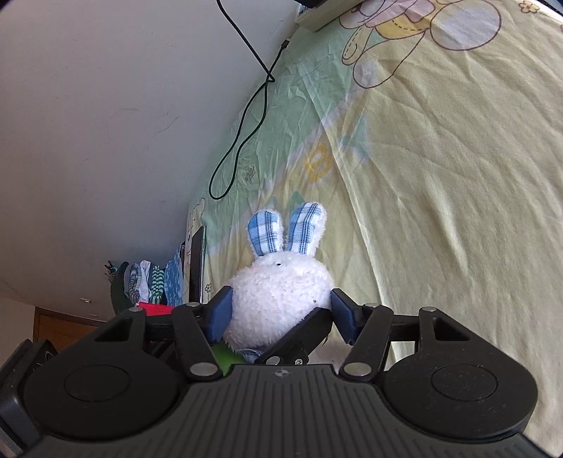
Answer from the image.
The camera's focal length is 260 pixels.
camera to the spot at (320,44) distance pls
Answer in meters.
Maybe 0.284 m.
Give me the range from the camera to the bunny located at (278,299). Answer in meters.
Around 0.123 m.
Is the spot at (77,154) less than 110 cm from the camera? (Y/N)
Y.
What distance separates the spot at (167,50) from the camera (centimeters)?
Somewhere near 35.6 cm.
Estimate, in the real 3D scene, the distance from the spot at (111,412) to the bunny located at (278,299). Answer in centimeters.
Close to 9.4 cm.
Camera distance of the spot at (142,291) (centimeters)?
About 82.1 cm from the camera.
